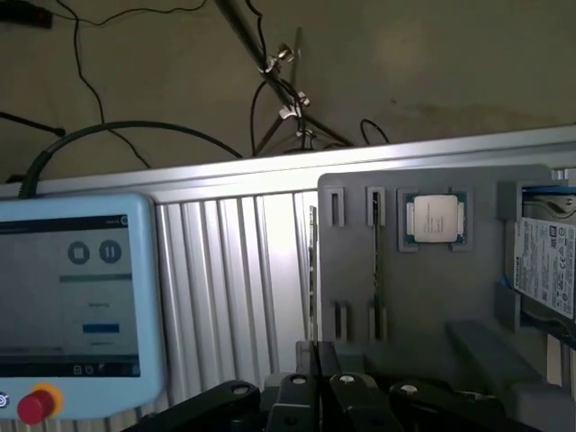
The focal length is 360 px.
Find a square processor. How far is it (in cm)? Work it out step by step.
Location: (435, 216)
Edge pixels: (406, 218), (464, 218)
Size in the image = 464 − 406 = 58 px
Real size ≈ 5.1 cm
Distance from the camera = focal length × real size / size in the image = 360 × 5.1 / 58 = 31.7 cm
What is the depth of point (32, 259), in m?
0.360
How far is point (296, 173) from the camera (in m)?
0.350
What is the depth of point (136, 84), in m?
1.275
